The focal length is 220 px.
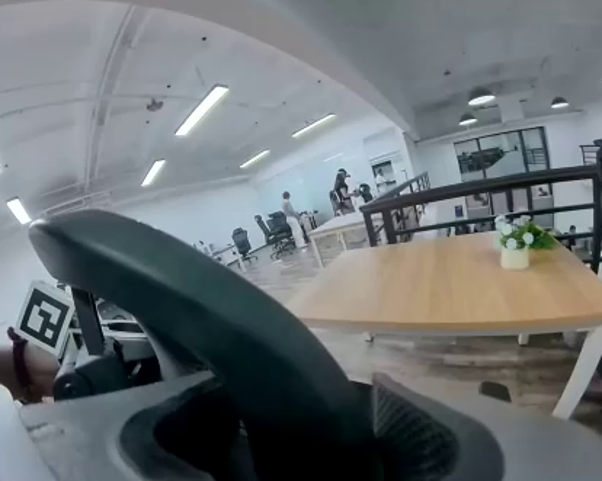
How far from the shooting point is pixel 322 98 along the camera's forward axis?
17.423 ft

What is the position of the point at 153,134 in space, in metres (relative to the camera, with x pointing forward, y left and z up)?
(4.033, 3.143, 2.343)

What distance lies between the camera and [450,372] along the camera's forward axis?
1.05 metres

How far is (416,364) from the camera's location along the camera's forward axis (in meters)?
1.23

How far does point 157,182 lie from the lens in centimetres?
546.3

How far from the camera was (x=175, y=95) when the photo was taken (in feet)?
10.47

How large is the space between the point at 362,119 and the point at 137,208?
6.35 meters

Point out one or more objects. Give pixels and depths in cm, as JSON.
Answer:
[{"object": "wooden desk", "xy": [464, 285], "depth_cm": 65.3}]

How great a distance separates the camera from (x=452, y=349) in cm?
120.2

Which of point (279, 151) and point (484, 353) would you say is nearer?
point (484, 353)

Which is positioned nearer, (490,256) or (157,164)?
(490,256)

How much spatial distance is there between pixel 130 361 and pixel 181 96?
4.48 m

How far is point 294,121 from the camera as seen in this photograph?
6.06 metres

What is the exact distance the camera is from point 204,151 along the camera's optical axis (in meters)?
5.95

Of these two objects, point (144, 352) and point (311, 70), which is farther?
point (311, 70)

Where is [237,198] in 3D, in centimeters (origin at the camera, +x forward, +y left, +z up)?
(694.8, 203.8, 138.3)

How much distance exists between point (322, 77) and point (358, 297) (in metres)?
5.18

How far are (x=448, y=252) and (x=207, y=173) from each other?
6.88 m
